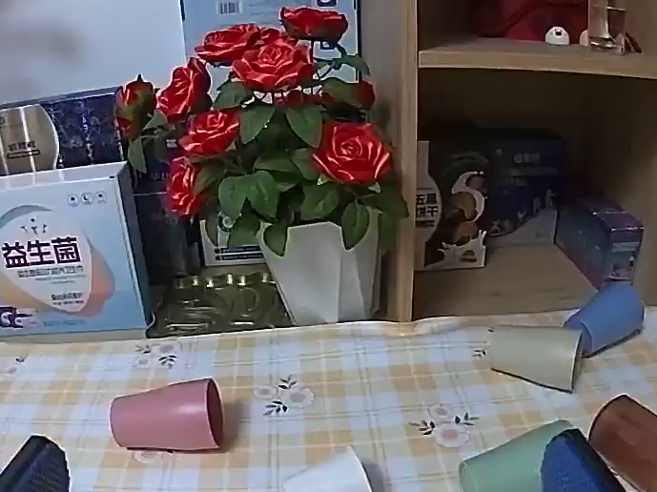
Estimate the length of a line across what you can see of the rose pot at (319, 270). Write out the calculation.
Physical size: about 13.8 cm
Opposite edges: (274, 278), (381, 267)
Apparent size = sqrt((381 - 274)^2 + (278 - 267)^2) = 108 px
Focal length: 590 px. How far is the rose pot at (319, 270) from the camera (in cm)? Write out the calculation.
Distance from the camera = focal length * physical size / apparent size = 590 * 13.8 / 108 = 75.4 cm
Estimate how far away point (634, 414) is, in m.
0.49
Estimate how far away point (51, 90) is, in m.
0.95
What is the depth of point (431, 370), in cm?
67.8
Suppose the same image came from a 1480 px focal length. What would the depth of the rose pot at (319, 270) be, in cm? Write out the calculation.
Distance from the camera = focal length * physical size / apparent size = 1480 * 13.8 / 108 = 189.1 cm
